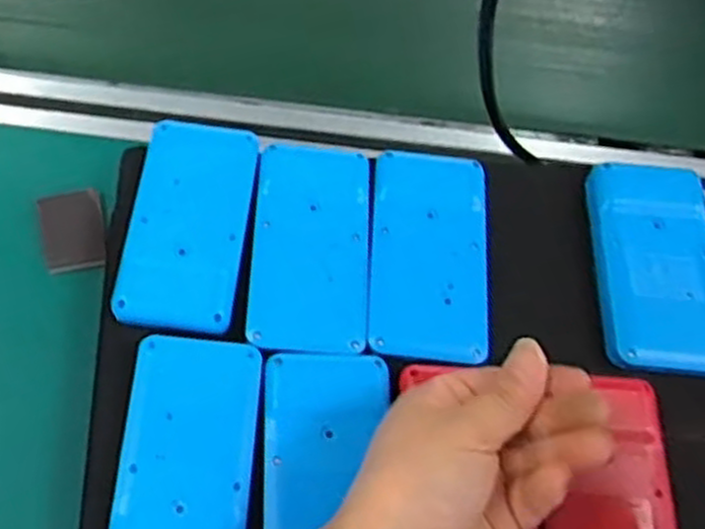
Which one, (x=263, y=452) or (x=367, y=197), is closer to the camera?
(x=263, y=452)

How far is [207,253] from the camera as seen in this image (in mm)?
416

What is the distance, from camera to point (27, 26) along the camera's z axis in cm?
54.4

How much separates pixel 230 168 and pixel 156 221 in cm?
5.3

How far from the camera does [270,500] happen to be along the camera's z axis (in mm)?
377

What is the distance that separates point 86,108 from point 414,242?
242 mm

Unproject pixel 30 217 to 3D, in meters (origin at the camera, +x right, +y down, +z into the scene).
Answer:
(-0.205, -0.029, 0.480)

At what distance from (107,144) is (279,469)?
0.793 ft

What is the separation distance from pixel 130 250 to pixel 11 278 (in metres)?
0.108

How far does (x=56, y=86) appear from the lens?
515 millimetres

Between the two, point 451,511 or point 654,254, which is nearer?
point 451,511

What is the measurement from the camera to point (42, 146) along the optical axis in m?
0.493

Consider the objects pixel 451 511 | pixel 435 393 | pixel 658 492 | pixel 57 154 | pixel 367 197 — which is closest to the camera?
pixel 451 511

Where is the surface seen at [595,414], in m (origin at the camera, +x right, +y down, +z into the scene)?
(0.093, 0.058, 0.325)

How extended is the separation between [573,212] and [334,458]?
215 mm

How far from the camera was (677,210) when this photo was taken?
472 millimetres

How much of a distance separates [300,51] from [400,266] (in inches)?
9.47

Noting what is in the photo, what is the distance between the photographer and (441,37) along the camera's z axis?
22.67 inches

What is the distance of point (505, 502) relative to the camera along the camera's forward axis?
342mm

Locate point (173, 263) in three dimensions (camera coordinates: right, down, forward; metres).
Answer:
(-0.096, -0.001, 0.411)

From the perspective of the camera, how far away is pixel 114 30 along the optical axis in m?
0.564

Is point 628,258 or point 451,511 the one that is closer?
point 451,511

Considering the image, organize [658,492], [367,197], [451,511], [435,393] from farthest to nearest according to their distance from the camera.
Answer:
1. [367,197]
2. [658,492]
3. [435,393]
4. [451,511]
